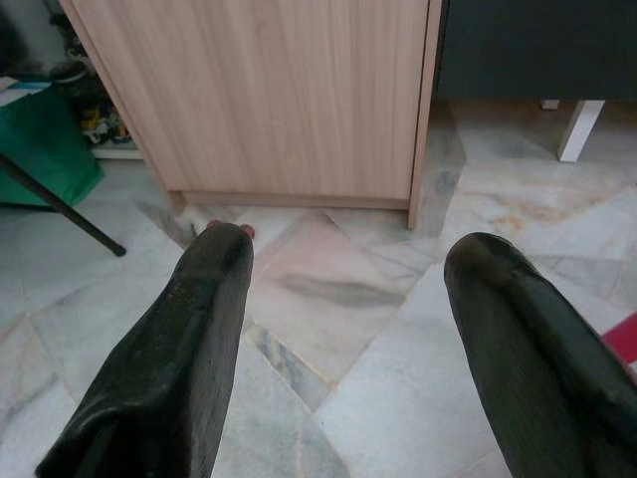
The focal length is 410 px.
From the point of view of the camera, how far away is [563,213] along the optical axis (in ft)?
2.915

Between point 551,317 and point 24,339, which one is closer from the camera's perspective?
point 551,317

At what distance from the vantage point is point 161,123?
2.564ft

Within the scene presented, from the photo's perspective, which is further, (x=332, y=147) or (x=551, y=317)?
(x=332, y=147)

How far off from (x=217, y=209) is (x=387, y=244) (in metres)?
0.426

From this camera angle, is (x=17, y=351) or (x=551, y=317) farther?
(x=17, y=351)

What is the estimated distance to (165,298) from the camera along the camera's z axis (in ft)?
0.225

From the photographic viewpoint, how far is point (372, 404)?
0.649 meters

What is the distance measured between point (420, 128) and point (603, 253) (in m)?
0.477

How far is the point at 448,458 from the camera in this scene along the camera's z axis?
588mm

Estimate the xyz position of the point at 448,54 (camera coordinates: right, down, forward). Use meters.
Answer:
(0.244, -0.349, 0.758)

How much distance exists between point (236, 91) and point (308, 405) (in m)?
0.550

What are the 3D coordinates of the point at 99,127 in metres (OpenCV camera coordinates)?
(-0.646, -0.319, 1.162)

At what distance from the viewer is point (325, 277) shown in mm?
828

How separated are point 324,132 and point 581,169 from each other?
0.677 m

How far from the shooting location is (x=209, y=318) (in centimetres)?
6.6

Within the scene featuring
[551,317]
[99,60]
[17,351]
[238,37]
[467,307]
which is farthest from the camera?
[17,351]

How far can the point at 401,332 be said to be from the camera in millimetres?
732

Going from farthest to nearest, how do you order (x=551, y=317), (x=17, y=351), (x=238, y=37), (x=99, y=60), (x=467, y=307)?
(x=17, y=351), (x=99, y=60), (x=238, y=37), (x=467, y=307), (x=551, y=317)

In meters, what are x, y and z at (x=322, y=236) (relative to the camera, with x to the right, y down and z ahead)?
(0.005, -0.002, 0.901)

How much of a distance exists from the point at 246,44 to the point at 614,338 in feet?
2.178

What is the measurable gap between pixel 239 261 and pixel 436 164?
101.3cm

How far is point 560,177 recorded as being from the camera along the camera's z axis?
96.3cm
